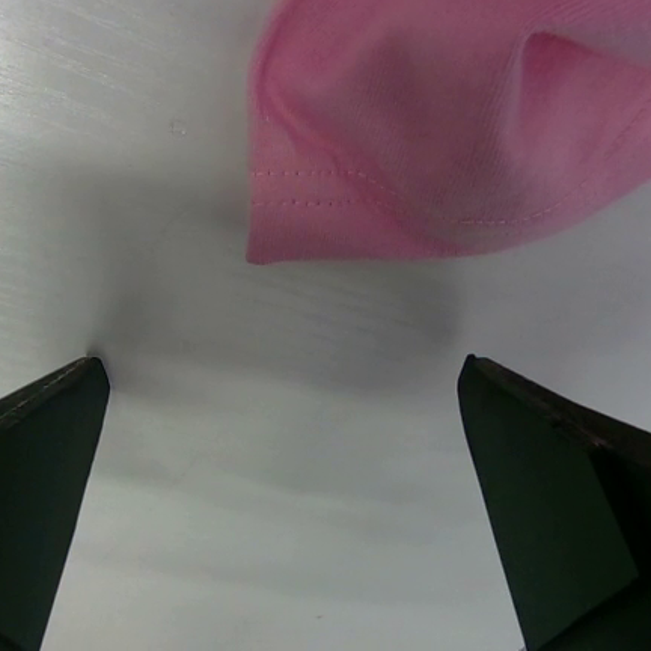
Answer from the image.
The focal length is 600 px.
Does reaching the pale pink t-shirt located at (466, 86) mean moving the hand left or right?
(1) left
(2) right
2
